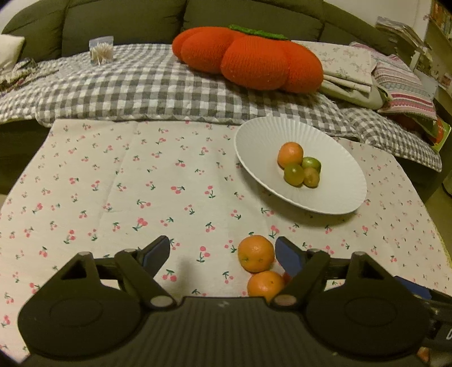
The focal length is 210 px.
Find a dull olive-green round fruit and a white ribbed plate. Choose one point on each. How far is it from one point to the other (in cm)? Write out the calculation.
Dull olive-green round fruit: pixel (294, 174), depth ≈ 27.4 cm
White ribbed plate: pixel (341, 191), depth ≈ 27.2 cm
Offset across the image ≈ 7.9 cm
Depth offset = 27.4 − 27.2 = 0.2 cm
Distance = √(offset across the image² + depth offset²) = √(7.9² + 0.2²) = 7.9 cm
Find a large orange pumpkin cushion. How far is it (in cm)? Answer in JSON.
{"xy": [253, 61], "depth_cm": 31.7}
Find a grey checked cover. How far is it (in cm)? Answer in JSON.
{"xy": [377, 130], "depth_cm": 43.2}
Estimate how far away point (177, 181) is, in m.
0.265
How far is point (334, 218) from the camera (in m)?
0.257
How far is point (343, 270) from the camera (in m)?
0.087
